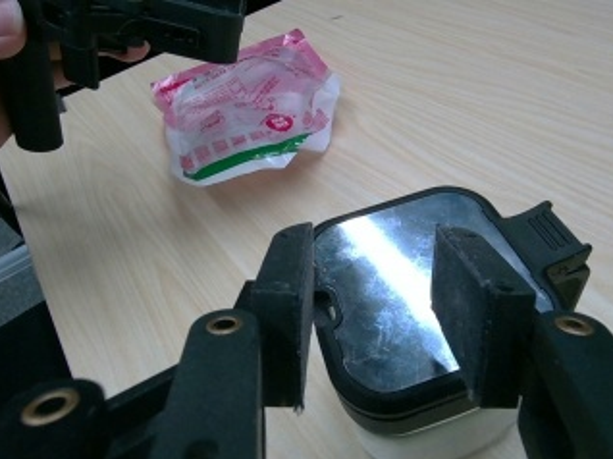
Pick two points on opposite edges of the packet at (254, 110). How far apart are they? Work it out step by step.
Actual size ~ 14.3 cm
Edges: (168, 143), (337, 79)
Size in pixels = sqrt((337 - 168)**2 + (143 - 79)**2) = 181 px
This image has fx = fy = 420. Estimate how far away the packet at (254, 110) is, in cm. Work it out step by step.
Depth = focal length * actual size / size in pixels = 420 * 14.3 / 181 = 33.2 cm
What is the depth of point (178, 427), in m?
0.05
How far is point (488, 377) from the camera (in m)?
0.08
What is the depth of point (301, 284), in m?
0.08
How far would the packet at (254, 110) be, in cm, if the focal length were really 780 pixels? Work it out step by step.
Depth = focal length * actual size / size in pixels = 780 * 14.3 / 181 = 61.6 cm
